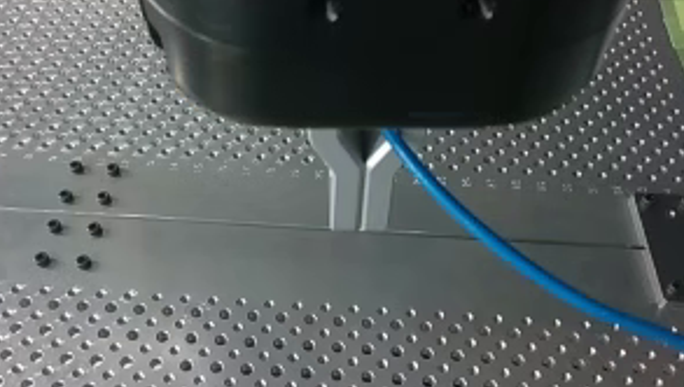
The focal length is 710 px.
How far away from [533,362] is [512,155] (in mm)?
189

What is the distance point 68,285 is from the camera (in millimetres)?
498

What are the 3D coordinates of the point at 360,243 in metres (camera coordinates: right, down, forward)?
(0.014, 0.038, 0.535)

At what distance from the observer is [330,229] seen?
0.541m

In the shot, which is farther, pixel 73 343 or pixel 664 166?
pixel 664 166

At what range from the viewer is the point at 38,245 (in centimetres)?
51.7

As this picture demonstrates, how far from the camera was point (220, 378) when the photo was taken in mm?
461

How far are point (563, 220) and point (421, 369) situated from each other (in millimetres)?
176

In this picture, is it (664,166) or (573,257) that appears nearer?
(573,257)

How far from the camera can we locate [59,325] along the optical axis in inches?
18.81

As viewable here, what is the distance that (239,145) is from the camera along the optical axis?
1.943ft

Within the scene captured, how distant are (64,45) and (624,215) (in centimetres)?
51.8

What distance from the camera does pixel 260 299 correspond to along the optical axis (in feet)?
1.641

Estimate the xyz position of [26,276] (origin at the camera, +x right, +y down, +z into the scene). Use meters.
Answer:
(-0.226, 0.060, 0.501)

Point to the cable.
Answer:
[526, 266]

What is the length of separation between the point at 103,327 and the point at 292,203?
0.554 ft

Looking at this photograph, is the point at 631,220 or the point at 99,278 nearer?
the point at 99,278

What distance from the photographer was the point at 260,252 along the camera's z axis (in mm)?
525
